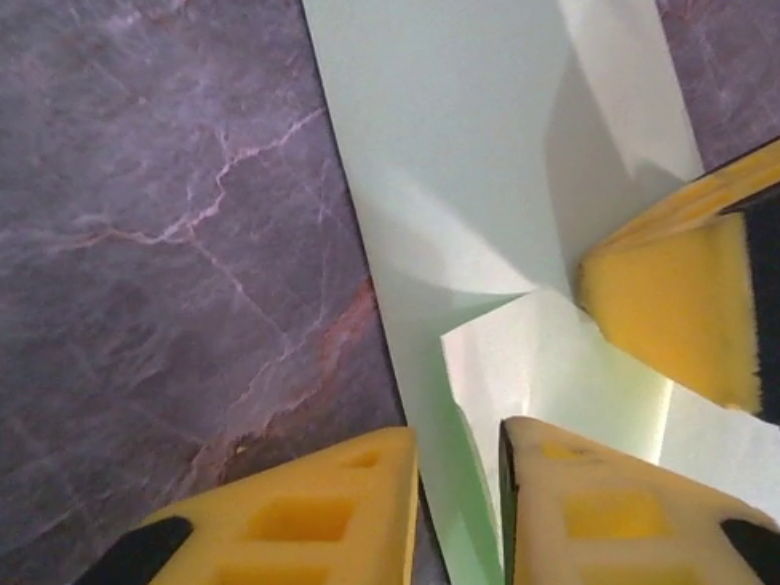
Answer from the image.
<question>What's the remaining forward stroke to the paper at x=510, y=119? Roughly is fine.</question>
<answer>6 centimeters</answer>
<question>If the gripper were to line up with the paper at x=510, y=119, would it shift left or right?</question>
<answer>right</answer>
